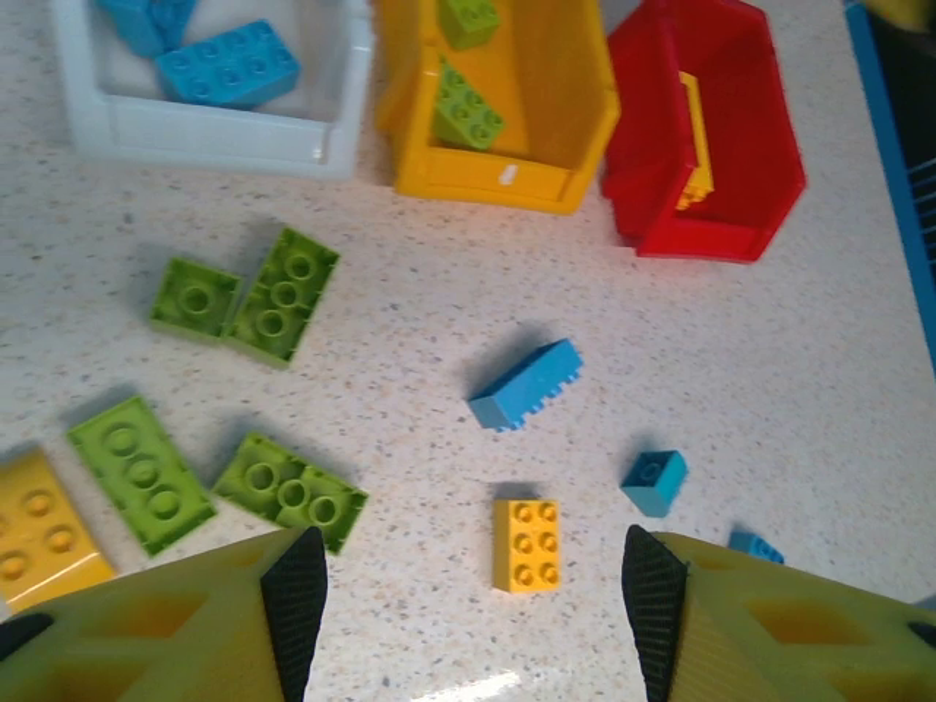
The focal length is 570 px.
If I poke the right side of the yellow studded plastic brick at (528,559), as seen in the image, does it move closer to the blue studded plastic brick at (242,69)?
Yes
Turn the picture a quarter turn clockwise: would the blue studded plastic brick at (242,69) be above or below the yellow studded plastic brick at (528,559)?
Above
